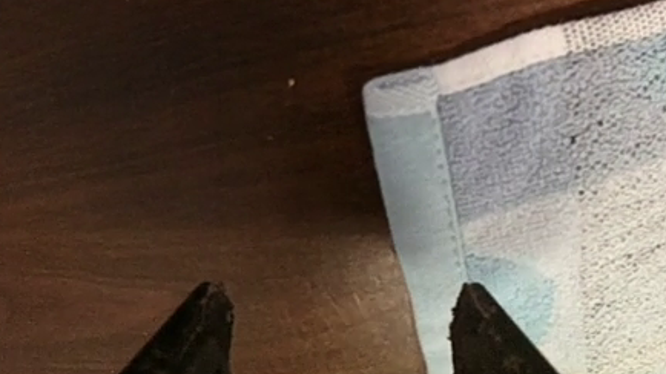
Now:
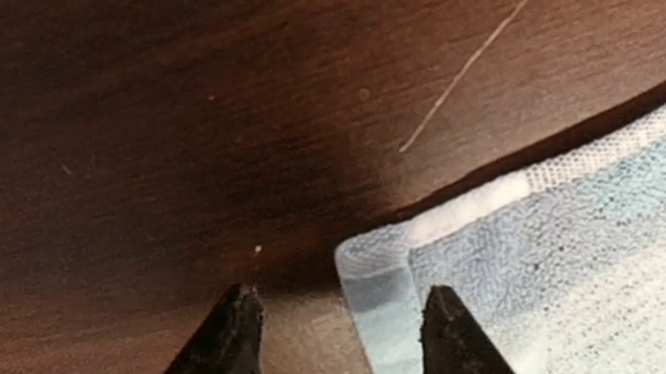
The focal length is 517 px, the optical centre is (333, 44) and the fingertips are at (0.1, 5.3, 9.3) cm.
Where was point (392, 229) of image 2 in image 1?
[422, 71]
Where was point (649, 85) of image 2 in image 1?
out of view
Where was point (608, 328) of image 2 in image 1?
[649, 237]
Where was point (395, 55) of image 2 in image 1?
out of view
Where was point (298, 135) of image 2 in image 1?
out of view
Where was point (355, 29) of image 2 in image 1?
out of view
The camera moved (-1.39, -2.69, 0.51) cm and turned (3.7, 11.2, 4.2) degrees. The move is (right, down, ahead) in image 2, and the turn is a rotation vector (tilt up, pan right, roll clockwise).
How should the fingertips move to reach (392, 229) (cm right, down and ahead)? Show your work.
In image 1: (422, 71)
Lens distortion: small
Corrected for the turn = (422, 71) rotated by (-3.7, -11.2, -4.2) degrees = (323, 101)
Parallax in y = 101 - 229 = -128 px
Pixels from centre = 101 - 44 = 57 px
Depth = (focal length * move down - pixels from centre * move ahead) / parallax = (517 * (-2.69) - 57 * 0.51) / (-128) = (-1390.73 - 29.07) / (-128) = -1419.8 / (-128) = 11.1 cm
Right of the camera ≈ 1.3 cm
Down from the camera ≈ 4.2 cm
From the fingertips = (right, down, depth) - fingertips = (1.3, 4.2, 11.1) - (0.1, 5.3, 9.3) = (1.2, -1.1, 1.8) cm
Between the fingers? no
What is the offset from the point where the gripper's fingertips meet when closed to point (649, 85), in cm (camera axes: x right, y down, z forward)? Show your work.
In image 1: out of view, so can't triangulate
Estimated depth ≈ 10.8 cm
Right of the camera ≈ 7.6 cm
Down from the camera ≈ 1.0 cm
From the fingertips = (right, down, depth) - fingertips = (7.6, 1.0, 10.8) - (0.1, 5.3, 9.3) = (7.5, -4.3, 1.5) cm
Between the fingers? no
